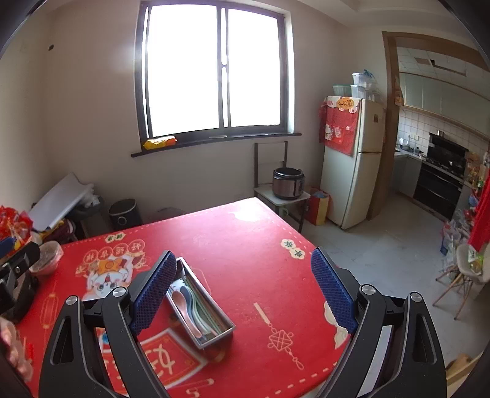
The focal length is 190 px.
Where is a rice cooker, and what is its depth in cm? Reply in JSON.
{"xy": [288, 180], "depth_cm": 145.1}
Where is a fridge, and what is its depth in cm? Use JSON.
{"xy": [348, 176], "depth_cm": 161.9}
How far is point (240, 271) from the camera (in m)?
0.54
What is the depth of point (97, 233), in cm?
119.8
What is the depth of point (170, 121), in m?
1.35
